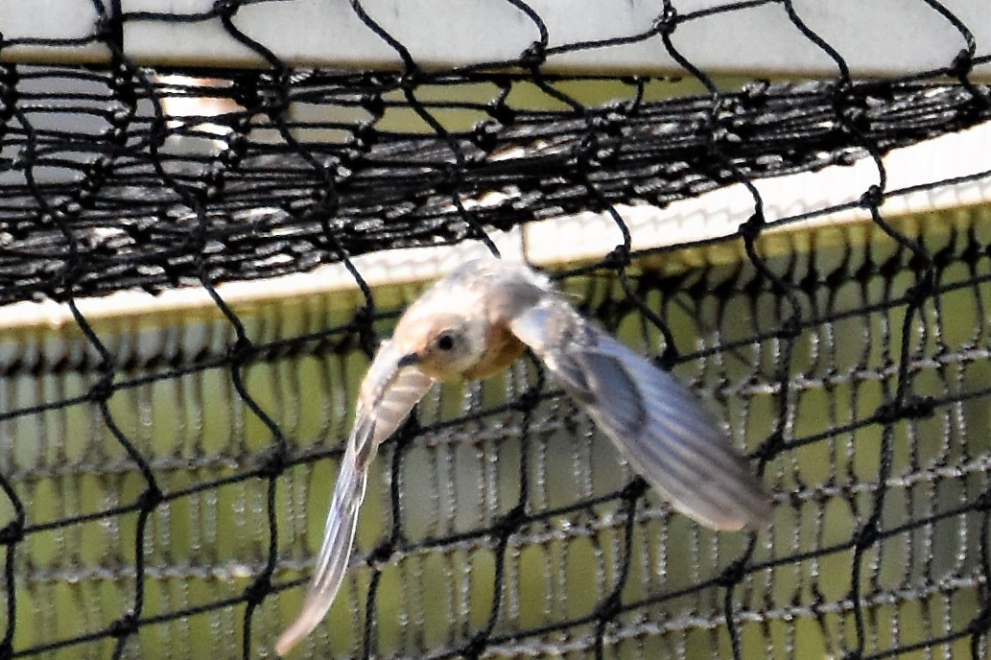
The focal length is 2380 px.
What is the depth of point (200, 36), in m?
0.564
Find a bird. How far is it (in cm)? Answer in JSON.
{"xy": [586, 373], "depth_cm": 56.0}
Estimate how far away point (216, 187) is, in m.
0.705
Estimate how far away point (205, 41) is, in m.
0.565
